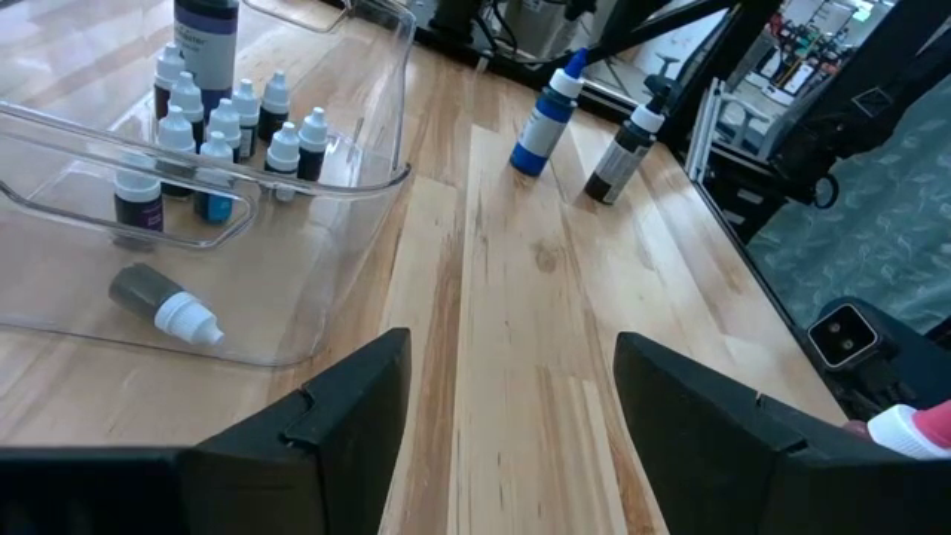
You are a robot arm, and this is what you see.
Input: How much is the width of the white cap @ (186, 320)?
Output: 0.6 in
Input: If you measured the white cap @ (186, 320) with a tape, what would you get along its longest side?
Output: 1.0 in
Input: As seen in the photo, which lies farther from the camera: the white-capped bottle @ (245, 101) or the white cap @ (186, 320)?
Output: The white-capped bottle
